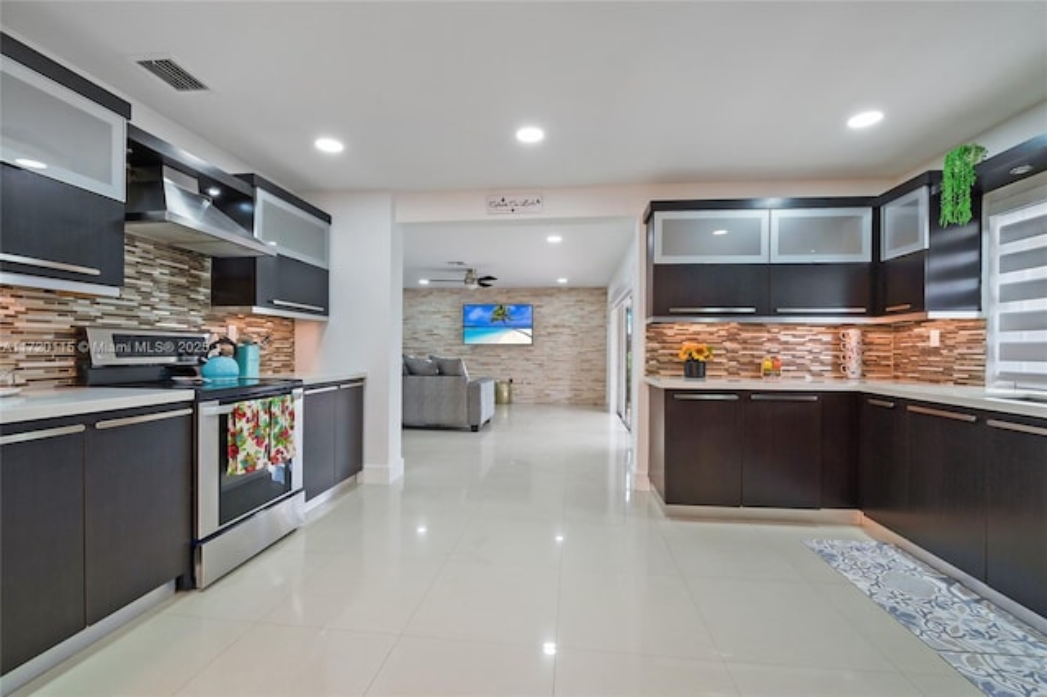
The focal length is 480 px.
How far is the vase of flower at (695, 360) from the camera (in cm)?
357.4
